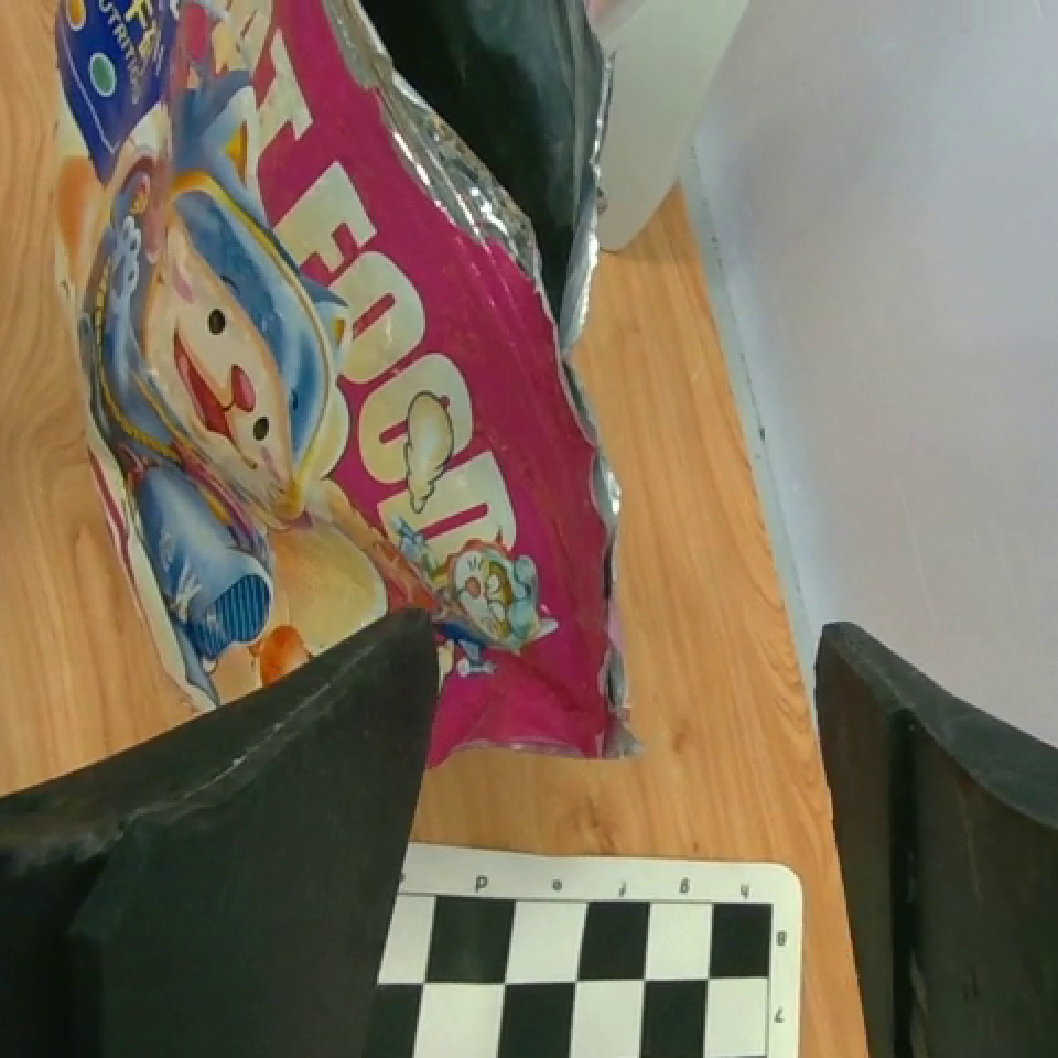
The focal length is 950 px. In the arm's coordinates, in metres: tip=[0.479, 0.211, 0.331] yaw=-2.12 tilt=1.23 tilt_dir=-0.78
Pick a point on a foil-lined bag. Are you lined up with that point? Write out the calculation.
Foil-lined bag: pixel (329, 254)
Going straight down, the gripper lands at: (529, 663)
Offset right in the image ≈ -0.043 m
Offset up in the image ≈ 0.077 m
Image right, in the arm's axes = (cos(yaw), sin(yaw)) = (cos(-2.12), sin(-2.12)) = (-0.522, -0.853)
Image up, in the arm's axes = (-sin(yaw), cos(yaw)) = (0.853, -0.522)
Move = offset right * image right + offset up * image up = -0.043 * (-0.522, -0.853) + 0.077 * (0.853, -0.522) = (0.088, -0.004) m
Target = tip + move = (0.479, 0.211) + (0.088, -0.004) = (0.567, 0.207) m
Length of the move = sqrt(0.088^2 + (-0.004)^2) = 0.088 m
Lined up (within 0.02 m)? 0.088 >= 0.02, so no
